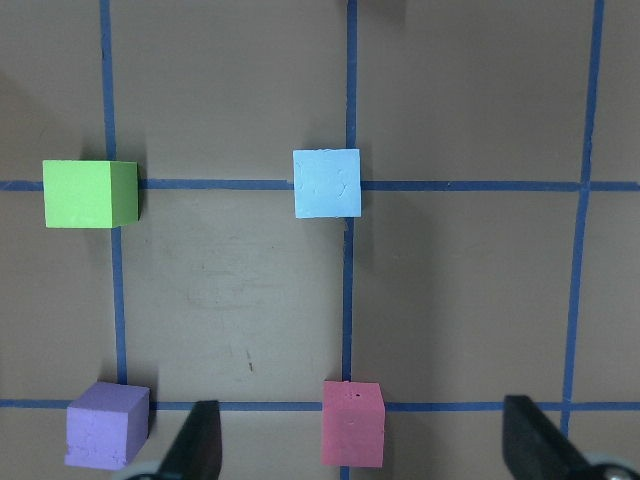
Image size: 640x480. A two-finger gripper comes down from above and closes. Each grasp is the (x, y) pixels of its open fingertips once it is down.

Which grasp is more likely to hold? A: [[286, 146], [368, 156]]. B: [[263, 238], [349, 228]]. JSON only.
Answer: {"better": "A", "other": "slips"}

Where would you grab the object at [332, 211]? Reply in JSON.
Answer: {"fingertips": [[284, 183], [368, 182]]}

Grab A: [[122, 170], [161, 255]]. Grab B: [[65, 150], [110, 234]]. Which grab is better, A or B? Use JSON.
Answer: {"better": "B", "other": "finger_hits_object"}

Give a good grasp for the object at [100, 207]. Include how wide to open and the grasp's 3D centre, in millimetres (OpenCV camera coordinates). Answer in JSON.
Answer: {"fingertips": [[91, 148], [98, 235]], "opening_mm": 82, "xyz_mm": [-217, -47, 442]}

